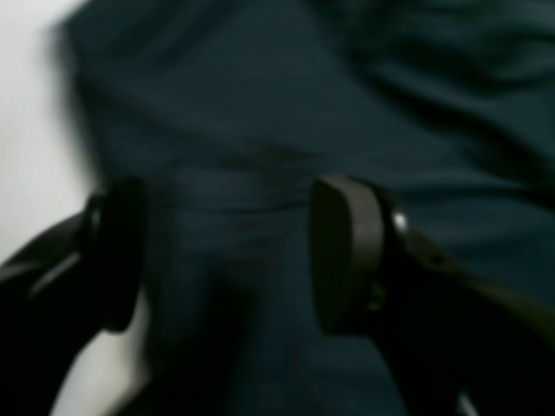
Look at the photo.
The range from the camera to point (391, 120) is 21.7 cm.
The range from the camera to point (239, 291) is 16.4 cm.
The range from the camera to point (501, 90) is 24.7 cm.
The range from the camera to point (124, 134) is 15.7 cm.
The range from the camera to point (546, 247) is 24.3 cm.
